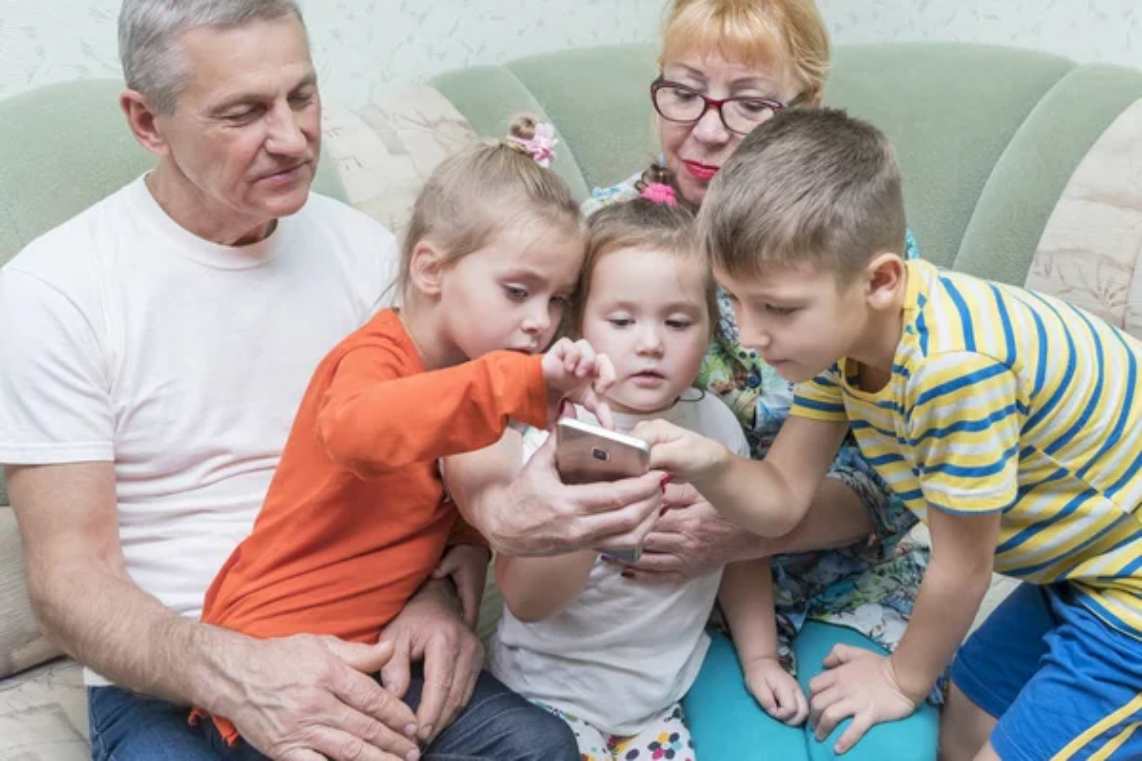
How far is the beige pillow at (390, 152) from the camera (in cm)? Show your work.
Endpoints: (436, 89), (348, 201)
True span ≈ 23.8 cm
Apparent span = √((436 − 348)² + (201 − 89)²) = 142 px
Focal length ≈ 1360 px
Distance = focal length × true span / apparent span = 1360 × 23.8 / 142 = 227.9 cm
